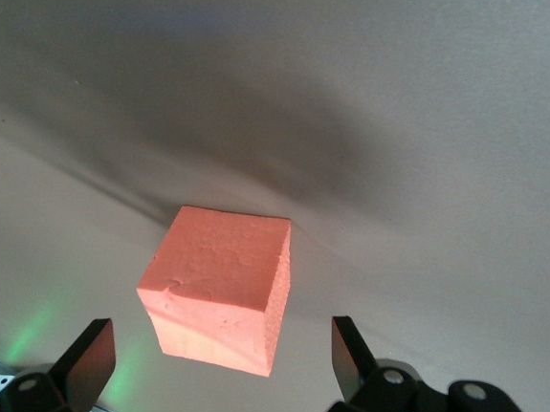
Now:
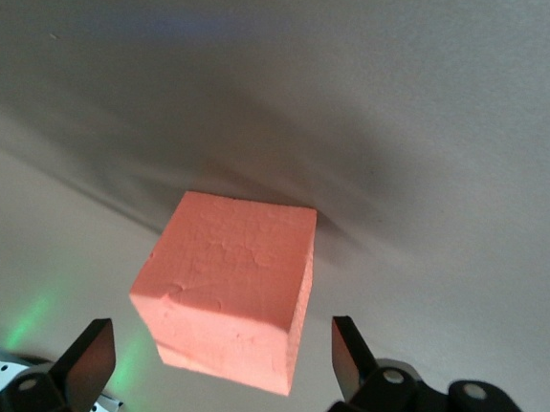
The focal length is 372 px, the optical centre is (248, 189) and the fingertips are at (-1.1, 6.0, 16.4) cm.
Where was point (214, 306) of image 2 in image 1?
[206, 296]
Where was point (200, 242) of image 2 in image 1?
[194, 247]
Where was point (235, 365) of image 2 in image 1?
[223, 350]
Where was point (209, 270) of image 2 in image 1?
[202, 268]
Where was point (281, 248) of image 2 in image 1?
[260, 250]
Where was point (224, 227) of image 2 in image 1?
[214, 234]
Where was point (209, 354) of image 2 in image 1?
[202, 340]
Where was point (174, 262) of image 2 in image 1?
[173, 263]
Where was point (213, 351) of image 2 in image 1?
[205, 337]
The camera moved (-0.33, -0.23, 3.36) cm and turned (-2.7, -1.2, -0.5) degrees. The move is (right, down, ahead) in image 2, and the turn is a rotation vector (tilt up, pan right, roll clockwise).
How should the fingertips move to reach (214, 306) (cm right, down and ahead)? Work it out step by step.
In image 1: (206, 296)
Lens distortion: small
Without the rotation = (206, 296) rotated by (2.7, 1.2, 0.5) degrees = (213, 277)
Disparity in y = 277 − 306 = -29 px
Pixels from centre = 277 − 189 = 88 px
Depth = (focal length × move down − pixels from centre × move ahead) ÷ disparity = (372 × (-0.23) − 88 × 3.36) ÷ (-29) = (-85.56 − 295.68) ÷ (-29) = -381.24 ÷ (-29) = 13.1 cm
Right of the camera = (x − centre x) × depth ÷ focal length = (214 − 248) × 13.1 ÷ 372 = -1.2 cm
Down from the camera = (y − centre y) × depth ÷ focal length = (306 − 189) × 13.1 ÷ 372 = 4.1 cm
From the fingertips = (right, down, depth) − fingertips = (-1.2, 4.1, 13.1) − (-1.1, 6.0, 16.4) = (-0.1, -1.9, -3.3) cm
Between the fingers? no
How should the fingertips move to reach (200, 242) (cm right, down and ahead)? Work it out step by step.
In image 1: (194, 247)
Lens distortion: small, but there's too little parallax to triangulate reliably
Depth ≈ 15.6 cm
Right of the camera = (x − centre x) × depth ÷ focal length = (200 − 248) × 15.6 ÷ 372 = -2.0 cm
Down from the camera = (y − centre y) × depth ÷ focal length = (242 − 189) × 15.6 ÷ 372 = 2.2 cm
From the fingertips = (right, down, depth) − fingertips = (-2.0, 2.2, 15.6) − (-1.1, 6.0, 16.4) = (-0.9, -3.8, -0.8) cm
Between the fingers? no
